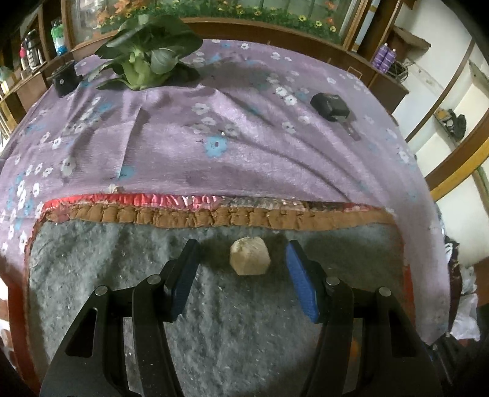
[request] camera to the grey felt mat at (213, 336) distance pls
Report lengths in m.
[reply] I'd say 0.100 m.
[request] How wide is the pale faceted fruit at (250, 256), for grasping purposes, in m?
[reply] My estimate is 0.026 m.
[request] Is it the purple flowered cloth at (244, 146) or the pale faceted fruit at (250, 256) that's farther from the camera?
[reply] The purple flowered cloth, I'd say.
